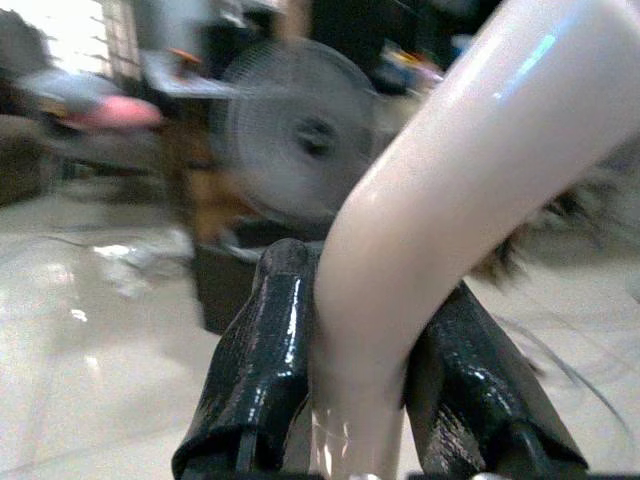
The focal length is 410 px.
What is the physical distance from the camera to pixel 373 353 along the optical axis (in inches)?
2.68

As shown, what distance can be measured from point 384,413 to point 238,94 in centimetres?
91.5

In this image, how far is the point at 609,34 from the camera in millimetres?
79

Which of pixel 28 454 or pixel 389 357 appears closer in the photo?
pixel 389 357

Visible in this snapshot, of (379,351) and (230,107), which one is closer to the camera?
(379,351)

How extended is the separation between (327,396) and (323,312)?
0.018 metres

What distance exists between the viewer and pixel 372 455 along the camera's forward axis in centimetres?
8.2

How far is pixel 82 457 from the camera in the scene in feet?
2.751

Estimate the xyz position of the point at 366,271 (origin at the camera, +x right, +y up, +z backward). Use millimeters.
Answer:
(7, -5, -63)

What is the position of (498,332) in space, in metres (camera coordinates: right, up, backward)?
(0.028, -0.015, -0.064)

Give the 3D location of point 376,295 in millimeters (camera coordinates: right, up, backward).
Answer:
(9, -9, -63)

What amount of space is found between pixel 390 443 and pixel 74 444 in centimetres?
102.2

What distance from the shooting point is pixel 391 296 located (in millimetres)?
63

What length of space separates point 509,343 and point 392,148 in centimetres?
3.5

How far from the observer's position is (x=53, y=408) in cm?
91.2

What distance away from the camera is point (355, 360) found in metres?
0.069

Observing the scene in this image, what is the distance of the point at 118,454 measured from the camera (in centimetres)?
84.7

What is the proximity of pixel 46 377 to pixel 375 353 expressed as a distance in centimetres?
116.8

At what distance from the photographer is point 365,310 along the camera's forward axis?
0.209 ft

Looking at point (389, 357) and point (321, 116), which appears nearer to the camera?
point (389, 357)

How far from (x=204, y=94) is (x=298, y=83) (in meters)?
0.267
